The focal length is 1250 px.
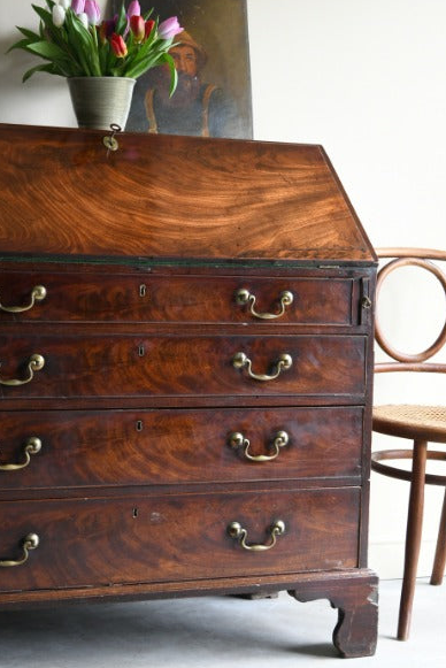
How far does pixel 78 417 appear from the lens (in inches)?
107

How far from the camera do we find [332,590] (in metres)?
2.99

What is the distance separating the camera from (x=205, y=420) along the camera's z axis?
2.83 m

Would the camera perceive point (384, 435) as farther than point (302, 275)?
Yes

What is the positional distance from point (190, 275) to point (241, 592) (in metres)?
0.75

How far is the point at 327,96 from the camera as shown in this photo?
360 cm

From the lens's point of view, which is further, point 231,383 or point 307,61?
point 307,61

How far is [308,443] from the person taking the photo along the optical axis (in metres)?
2.93

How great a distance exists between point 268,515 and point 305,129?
1.21m

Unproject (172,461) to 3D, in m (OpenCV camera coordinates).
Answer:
(-0.11, 0.28, 2.81)

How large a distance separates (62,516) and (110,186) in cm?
74

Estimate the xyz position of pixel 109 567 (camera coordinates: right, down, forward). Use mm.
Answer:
(-249, 512, 2777)

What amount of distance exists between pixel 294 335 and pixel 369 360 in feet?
0.67

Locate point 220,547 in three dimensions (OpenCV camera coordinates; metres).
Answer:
(-0.01, 0.48, 2.88)

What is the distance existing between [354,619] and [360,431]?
45 centimetres

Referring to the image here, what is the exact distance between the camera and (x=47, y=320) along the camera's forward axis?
2661 millimetres

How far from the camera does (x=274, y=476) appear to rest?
290 cm

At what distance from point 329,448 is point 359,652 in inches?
19.9

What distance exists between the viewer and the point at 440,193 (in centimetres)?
377

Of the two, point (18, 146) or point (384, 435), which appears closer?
point (18, 146)

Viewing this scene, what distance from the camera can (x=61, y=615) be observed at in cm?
327
